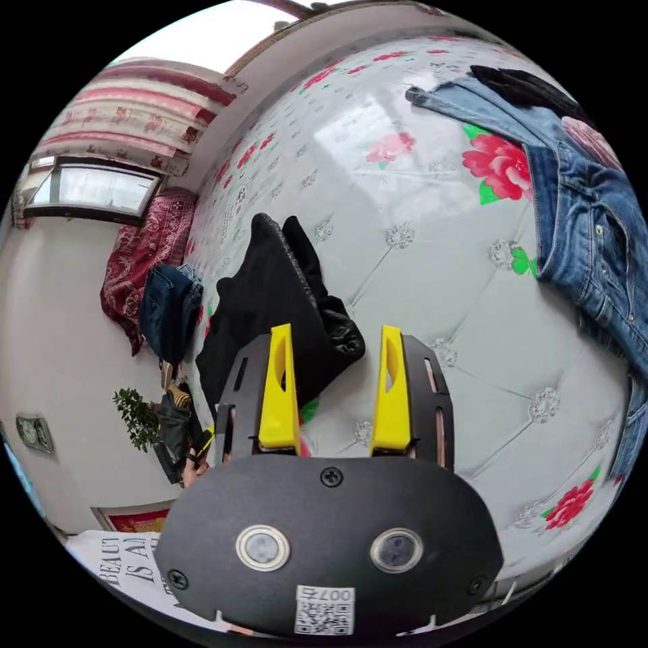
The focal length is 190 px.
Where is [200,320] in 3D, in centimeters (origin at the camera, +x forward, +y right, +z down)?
(61.7, -46.8, -4.1)

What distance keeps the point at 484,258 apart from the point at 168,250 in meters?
1.56

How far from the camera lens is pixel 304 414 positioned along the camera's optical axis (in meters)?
0.25

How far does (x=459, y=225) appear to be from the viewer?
0.14 meters

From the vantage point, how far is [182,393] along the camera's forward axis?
666mm

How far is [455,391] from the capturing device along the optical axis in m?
0.14

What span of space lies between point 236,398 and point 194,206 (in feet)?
5.80

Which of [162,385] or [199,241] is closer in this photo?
[199,241]

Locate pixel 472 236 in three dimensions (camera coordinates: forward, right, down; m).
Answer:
(0.136, 0.140, -0.090)

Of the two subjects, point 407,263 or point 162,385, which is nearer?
point 407,263

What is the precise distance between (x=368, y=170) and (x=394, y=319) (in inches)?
8.63

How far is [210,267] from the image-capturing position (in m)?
0.59

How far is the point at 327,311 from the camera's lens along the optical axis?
0.669 feet

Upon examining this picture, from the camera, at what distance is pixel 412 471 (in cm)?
4.3

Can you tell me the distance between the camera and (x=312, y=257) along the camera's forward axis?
247 millimetres

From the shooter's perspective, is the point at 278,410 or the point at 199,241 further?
the point at 199,241

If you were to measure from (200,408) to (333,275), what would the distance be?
71.2 centimetres

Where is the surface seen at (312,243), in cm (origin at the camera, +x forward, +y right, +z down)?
(26.4, -1.9, -13.0)

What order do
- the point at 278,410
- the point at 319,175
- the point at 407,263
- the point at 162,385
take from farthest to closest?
the point at 162,385
the point at 319,175
the point at 407,263
the point at 278,410

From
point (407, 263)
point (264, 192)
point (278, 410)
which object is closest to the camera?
point (278, 410)

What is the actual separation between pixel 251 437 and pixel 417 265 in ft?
0.64

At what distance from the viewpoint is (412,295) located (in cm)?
17.3

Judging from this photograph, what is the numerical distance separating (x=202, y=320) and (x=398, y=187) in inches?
27.29
